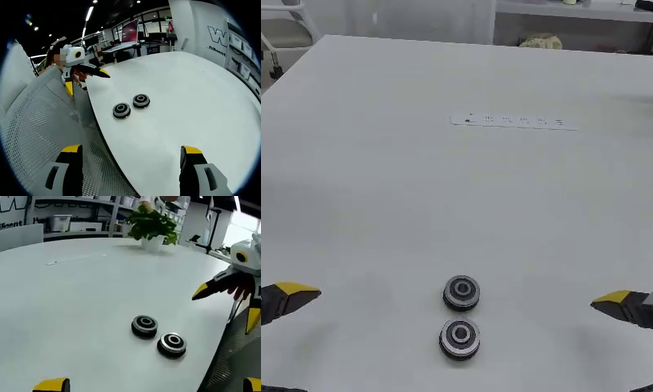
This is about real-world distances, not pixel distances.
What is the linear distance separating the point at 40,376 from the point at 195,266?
0.892 meters

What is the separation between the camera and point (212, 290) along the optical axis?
11.77 inches

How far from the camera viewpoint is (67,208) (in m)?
2.318

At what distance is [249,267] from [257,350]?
6.59 inches

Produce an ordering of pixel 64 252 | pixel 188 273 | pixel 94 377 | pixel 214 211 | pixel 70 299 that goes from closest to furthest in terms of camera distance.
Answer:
pixel 94 377
pixel 70 299
pixel 188 273
pixel 64 252
pixel 214 211

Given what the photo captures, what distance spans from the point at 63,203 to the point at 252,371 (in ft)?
9.883

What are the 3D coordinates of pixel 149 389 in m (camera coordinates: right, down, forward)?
(0.018, 0.113, 0.155)

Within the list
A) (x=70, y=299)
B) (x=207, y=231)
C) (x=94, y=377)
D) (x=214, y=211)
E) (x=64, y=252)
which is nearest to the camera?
(x=94, y=377)

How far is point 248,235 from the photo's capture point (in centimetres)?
371.6

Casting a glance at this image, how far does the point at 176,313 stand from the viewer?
325 mm

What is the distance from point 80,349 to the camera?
0.203 meters

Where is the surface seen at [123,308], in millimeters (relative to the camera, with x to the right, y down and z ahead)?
(-15, 30, 318)

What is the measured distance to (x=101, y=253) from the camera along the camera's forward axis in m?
0.764

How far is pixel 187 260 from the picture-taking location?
39.19 inches

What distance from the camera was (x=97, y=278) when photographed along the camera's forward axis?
452 mm

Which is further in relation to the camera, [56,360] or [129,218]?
[129,218]

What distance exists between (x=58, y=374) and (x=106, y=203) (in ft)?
8.676

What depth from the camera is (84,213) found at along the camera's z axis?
8.558 ft

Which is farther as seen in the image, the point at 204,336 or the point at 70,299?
the point at 70,299

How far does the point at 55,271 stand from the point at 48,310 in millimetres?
244

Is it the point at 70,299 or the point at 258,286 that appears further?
the point at 70,299

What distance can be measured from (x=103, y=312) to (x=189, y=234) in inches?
224.14

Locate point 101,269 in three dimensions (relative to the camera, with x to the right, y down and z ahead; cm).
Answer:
(-10.4, -8.6, 52.7)
